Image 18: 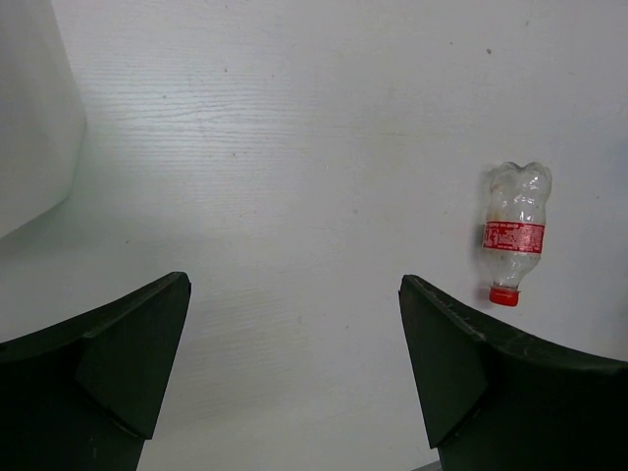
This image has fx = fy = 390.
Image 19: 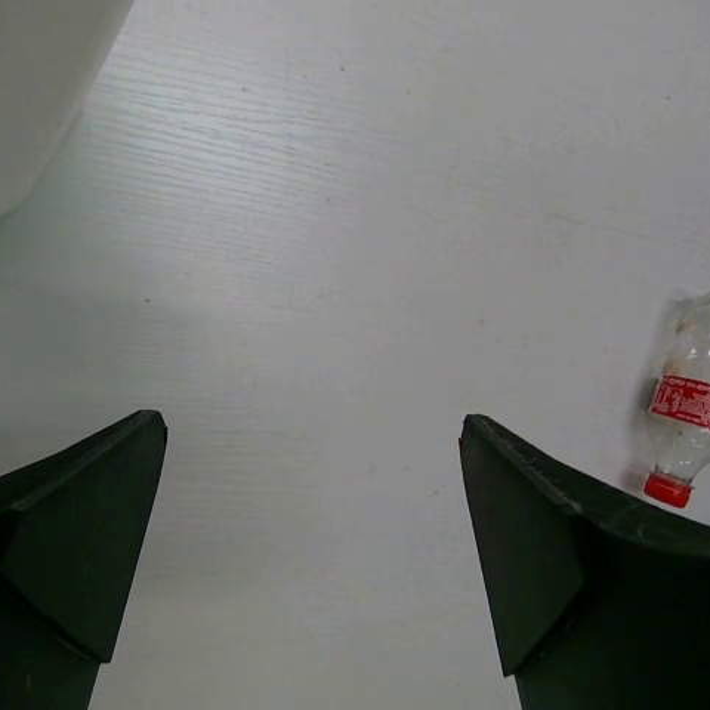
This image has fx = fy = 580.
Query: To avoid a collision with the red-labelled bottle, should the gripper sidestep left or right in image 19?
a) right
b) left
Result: b
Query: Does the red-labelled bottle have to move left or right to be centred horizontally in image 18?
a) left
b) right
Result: a
